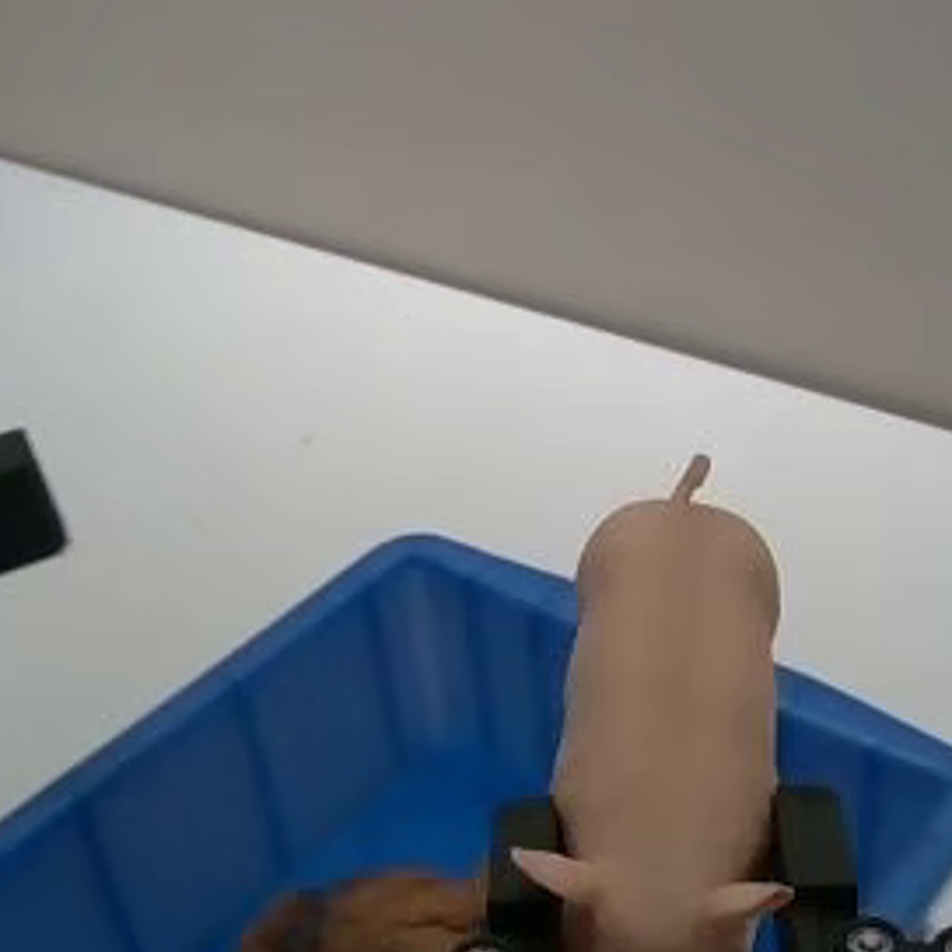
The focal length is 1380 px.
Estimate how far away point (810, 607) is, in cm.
46.1
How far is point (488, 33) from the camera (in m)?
0.577
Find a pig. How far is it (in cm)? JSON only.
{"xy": [670, 687], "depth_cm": 17.1}
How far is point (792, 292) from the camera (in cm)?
56.2
